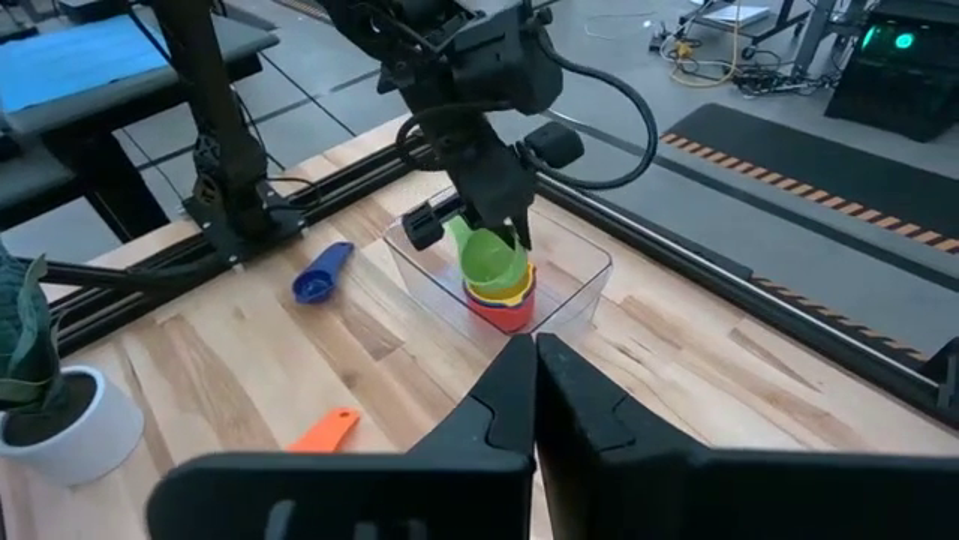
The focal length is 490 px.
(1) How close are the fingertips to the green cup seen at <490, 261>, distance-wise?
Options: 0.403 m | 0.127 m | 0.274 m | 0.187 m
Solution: 0.403 m
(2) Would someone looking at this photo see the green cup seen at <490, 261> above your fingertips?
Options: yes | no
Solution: yes
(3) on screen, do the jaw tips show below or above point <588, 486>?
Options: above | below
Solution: above
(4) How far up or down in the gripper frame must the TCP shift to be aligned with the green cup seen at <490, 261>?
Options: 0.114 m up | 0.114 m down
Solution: 0.114 m down
